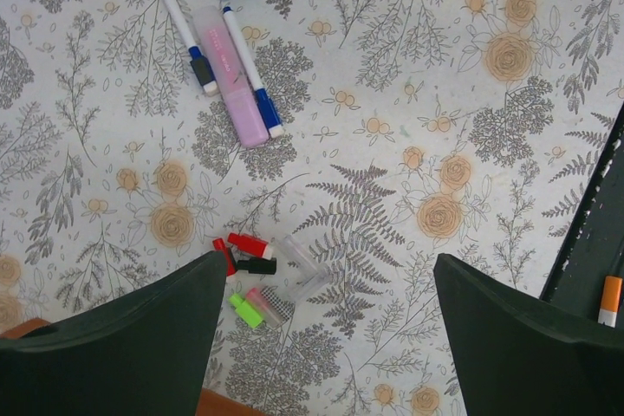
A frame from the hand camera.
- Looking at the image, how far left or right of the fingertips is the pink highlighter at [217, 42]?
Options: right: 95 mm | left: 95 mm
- left: 95 mm
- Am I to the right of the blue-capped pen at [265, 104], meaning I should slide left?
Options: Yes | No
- Yes
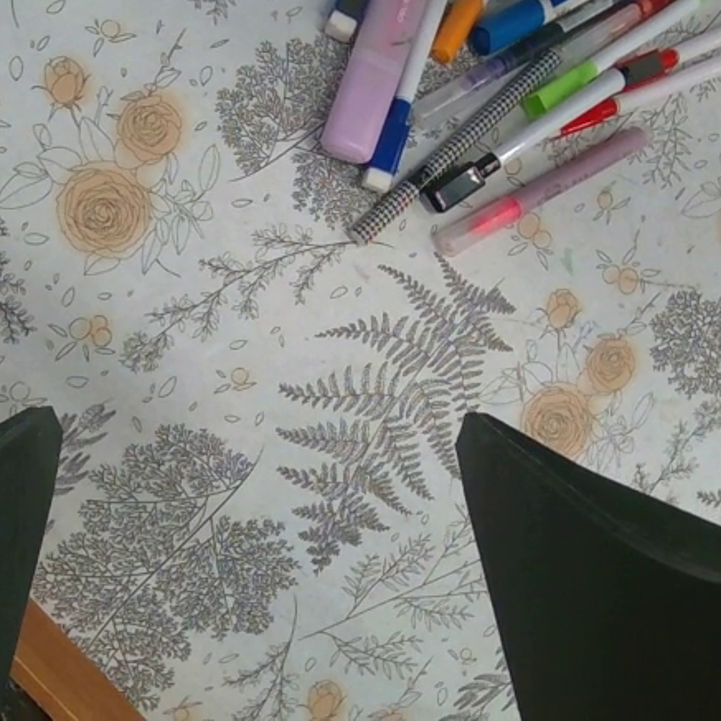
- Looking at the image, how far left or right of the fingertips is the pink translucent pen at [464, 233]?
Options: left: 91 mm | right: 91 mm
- right: 91 mm
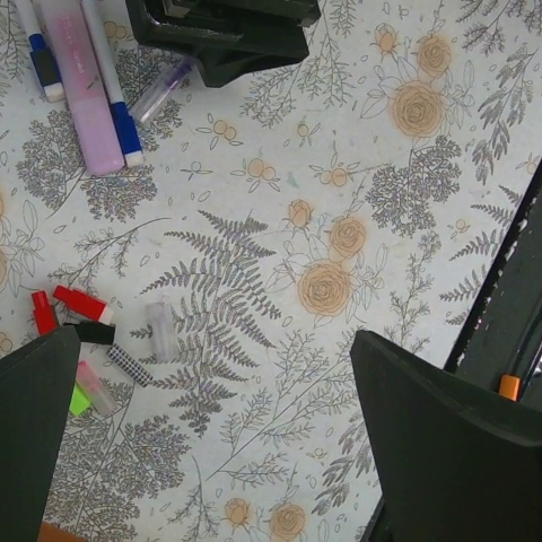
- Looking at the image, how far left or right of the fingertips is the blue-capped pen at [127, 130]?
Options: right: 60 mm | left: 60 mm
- left: 60 mm
